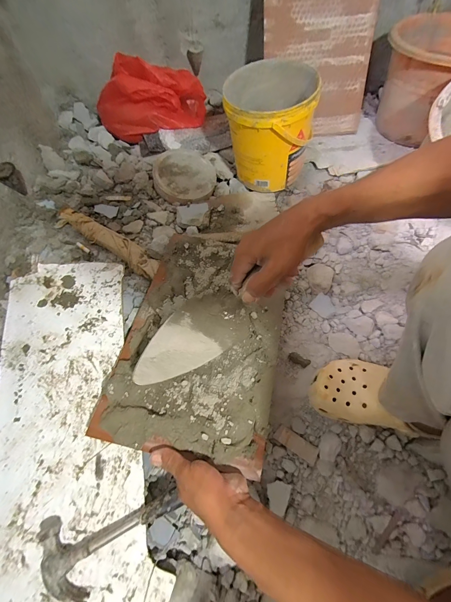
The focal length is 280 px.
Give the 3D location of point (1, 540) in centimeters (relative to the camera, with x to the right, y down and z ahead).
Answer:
(-29.8, 31.8, 36.8)

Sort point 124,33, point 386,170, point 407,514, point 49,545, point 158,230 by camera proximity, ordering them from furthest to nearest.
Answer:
1. point 124,33
2. point 158,230
3. point 407,514
4. point 49,545
5. point 386,170

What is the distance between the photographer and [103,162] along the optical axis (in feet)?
2.460

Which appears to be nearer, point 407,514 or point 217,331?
point 217,331

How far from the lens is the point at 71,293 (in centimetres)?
50.2

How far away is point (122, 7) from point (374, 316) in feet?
3.051

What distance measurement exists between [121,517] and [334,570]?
29.0 centimetres

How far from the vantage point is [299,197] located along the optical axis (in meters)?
0.709

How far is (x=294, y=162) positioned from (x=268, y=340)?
425 millimetres

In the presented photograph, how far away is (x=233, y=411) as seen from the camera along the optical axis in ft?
1.306

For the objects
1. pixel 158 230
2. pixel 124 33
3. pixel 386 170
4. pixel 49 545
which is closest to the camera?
pixel 386 170

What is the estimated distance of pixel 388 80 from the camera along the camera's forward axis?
0.689m

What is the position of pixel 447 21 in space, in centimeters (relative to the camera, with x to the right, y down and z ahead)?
(57.1, -71.8, 71.2)

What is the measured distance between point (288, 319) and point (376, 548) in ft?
1.280

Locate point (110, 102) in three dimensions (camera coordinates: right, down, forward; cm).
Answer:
(-30.0, -51.6, 72.1)

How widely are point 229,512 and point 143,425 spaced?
0.154 meters

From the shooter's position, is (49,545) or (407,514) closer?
(49,545)

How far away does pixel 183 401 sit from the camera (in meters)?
0.406

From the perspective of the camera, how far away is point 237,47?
30.59 inches

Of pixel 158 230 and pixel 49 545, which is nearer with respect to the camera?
pixel 49 545

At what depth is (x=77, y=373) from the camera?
453mm

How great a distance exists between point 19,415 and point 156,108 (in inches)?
29.67

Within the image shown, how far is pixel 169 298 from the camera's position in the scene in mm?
496
